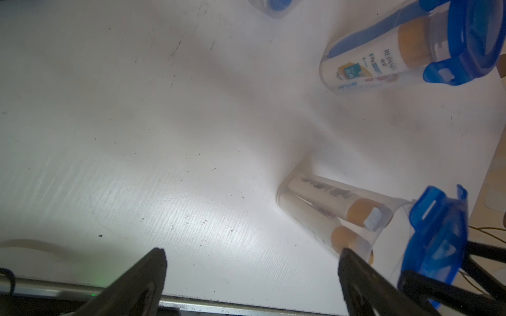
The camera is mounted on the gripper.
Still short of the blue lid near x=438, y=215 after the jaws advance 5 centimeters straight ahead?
Nope
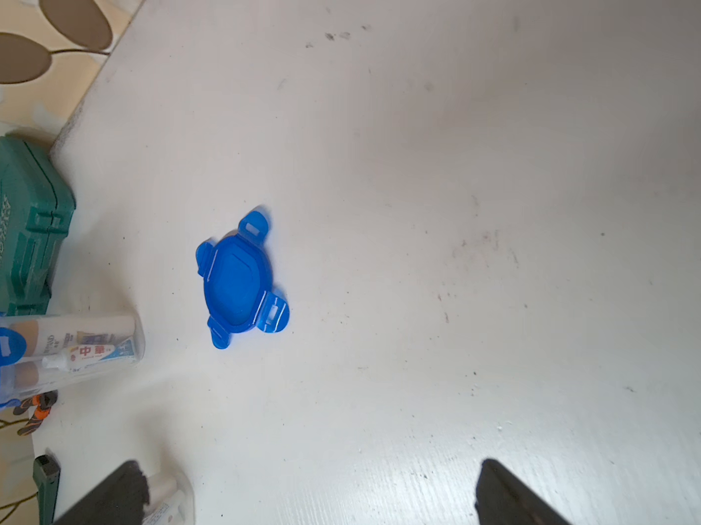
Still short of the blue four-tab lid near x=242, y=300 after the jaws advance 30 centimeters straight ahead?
Nope
